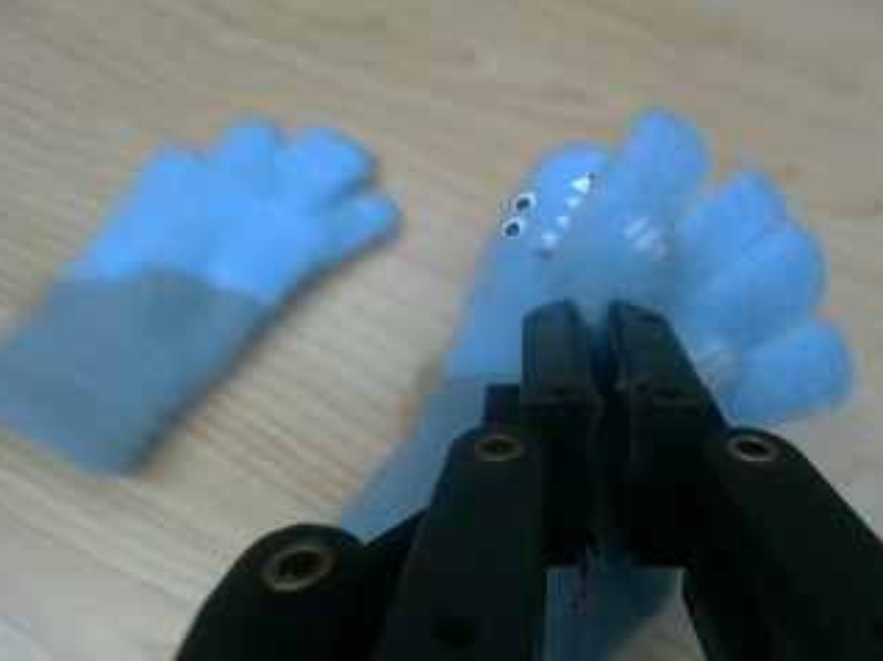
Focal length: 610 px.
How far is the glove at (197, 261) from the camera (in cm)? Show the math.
Real span ≈ 12.8 cm
Endpoints: (15, 427), (338, 134)
Span in the image = √((338 - 15)² + (427 - 134)²) = 436 px
Distance from the camera = focal length × real span / span in the image = 610 × 12.8 / 436 = 17.9 cm
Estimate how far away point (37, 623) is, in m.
0.150
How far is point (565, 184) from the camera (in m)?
0.124
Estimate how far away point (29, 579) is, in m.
0.154
